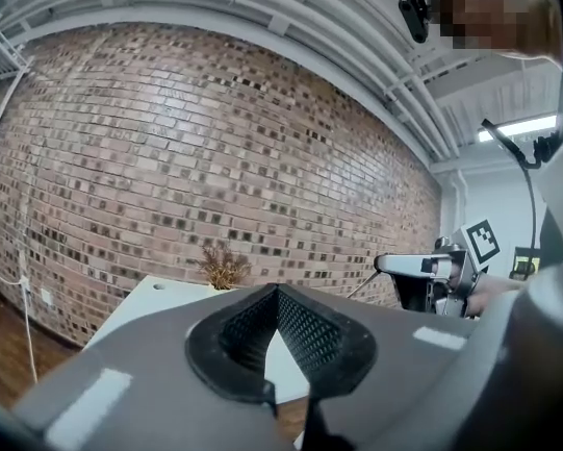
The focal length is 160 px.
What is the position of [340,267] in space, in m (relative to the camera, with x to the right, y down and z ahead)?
(0.429, 0.305, 1.099)

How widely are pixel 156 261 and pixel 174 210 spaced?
26.6cm

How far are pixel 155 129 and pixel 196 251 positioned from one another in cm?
65.2

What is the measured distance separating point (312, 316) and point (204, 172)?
0.792 m

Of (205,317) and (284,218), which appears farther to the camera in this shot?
(284,218)

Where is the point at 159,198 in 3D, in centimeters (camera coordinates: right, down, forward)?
(-57.1, -11.8, 61.3)

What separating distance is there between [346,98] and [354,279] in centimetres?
151.5

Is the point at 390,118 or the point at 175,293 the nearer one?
the point at 175,293

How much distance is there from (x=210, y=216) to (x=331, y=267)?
83.9cm

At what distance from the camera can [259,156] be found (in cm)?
79.9

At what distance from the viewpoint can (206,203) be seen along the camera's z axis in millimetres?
709

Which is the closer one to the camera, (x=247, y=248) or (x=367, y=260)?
(x=247, y=248)

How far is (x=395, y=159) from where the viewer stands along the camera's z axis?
1380mm

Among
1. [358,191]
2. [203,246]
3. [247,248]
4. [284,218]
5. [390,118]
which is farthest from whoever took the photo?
[390,118]

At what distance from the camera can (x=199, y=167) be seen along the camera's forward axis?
2.220 feet

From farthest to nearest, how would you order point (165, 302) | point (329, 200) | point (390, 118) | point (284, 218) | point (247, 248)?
1. point (390, 118)
2. point (329, 200)
3. point (284, 218)
4. point (247, 248)
5. point (165, 302)

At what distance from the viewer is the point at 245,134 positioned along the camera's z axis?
2.474 ft

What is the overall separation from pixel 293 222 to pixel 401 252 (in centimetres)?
138.8

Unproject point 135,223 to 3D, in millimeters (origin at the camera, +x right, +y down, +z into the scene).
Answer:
(-682, 4, 572)

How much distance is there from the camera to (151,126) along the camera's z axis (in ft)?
1.793

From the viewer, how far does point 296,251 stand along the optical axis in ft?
3.067

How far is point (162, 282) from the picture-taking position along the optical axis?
605 mm

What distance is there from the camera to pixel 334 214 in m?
1.038
